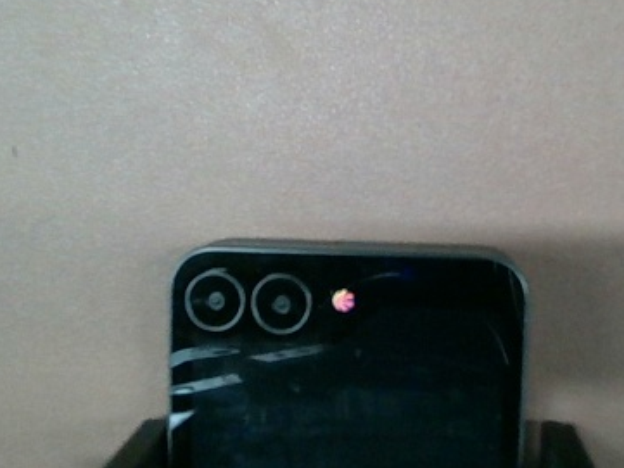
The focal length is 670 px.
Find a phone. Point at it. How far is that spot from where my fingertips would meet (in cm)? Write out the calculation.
Where the fingertips would meet: at (364, 444), depth ≈ 16.4 cm
Phone: at (348, 375), depth ≈ 13.0 cm
Ahead = object depth − fingertip depth = 13.0 − 16.4 = -3.4 cm
Right of the fingertips ≈ -0.1 cm
Down from the fingertips ≈ -2.6 cm
Distance = √(ahead² + right² + down²) = √((-3.4)² + (-0.1)² + (-2.6)²) = 4.3 cm
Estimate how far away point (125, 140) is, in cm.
14.7
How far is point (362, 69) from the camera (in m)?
0.144
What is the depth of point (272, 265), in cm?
12.9
